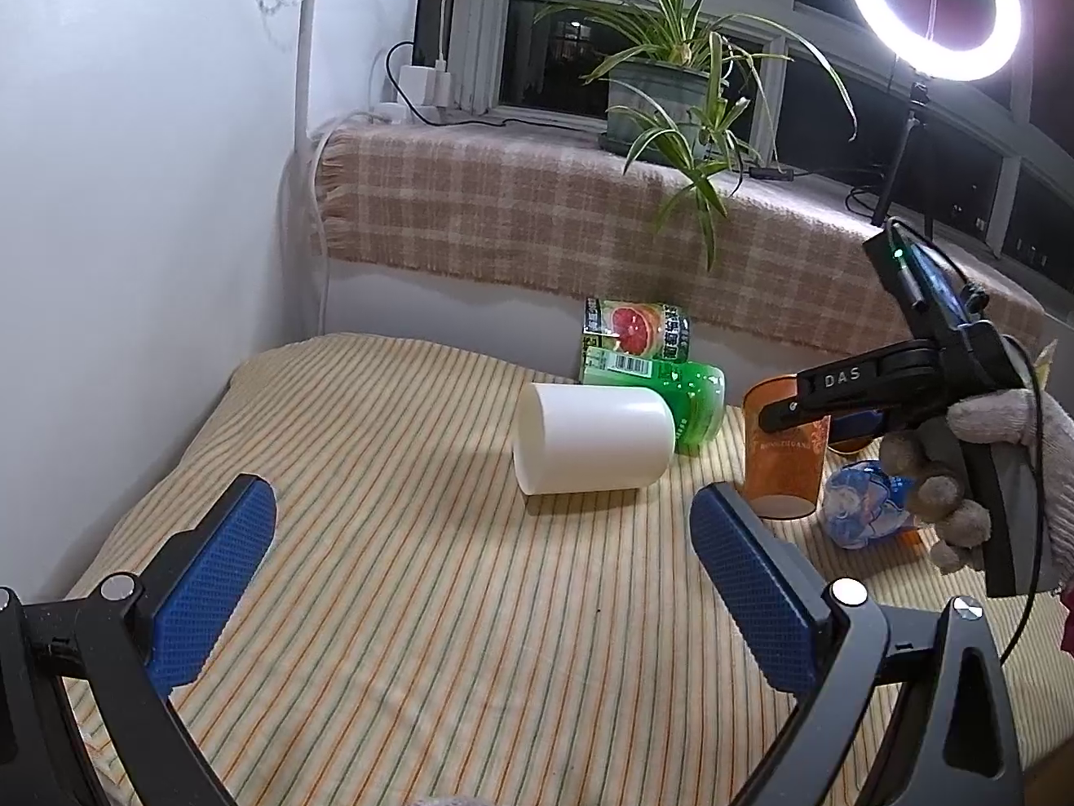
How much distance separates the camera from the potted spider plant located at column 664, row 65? 45.4 centimetres.
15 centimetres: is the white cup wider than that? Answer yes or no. No.
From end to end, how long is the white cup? 10.8 centimetres.
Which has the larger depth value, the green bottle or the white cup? The green bottle.
